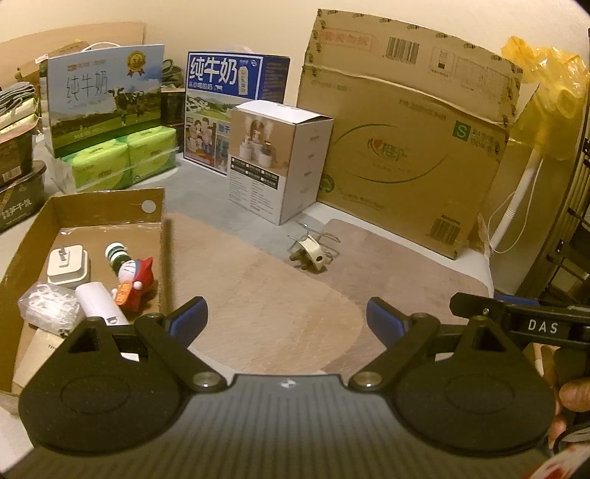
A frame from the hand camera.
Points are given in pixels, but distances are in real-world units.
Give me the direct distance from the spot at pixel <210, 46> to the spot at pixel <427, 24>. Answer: approximately 106.0 centimeters
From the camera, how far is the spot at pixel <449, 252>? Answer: approximately 47.5 centimeters
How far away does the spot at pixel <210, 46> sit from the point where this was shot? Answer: approximately 116.6 centimeters
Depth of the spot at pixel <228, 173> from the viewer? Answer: approximately 49.5 centimeters
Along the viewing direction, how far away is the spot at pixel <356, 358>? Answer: approximately 28.8 centimeters
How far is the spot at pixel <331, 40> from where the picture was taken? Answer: approximately 41.0 centimeters
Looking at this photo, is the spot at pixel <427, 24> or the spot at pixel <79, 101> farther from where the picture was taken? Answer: the spot at pixel <427, 24>
